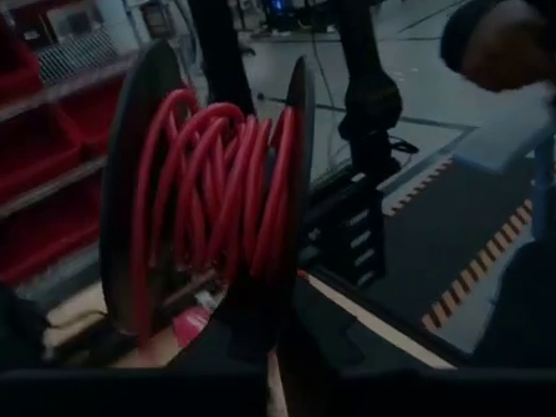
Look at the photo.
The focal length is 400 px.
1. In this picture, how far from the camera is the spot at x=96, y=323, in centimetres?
52.6cm.
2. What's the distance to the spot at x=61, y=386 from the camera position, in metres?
0.033m.
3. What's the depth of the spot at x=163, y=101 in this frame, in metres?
0.108m.
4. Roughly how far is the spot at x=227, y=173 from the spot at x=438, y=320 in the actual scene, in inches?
57.7in.
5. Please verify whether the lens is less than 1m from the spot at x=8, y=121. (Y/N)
N.
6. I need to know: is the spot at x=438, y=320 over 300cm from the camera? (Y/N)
N.
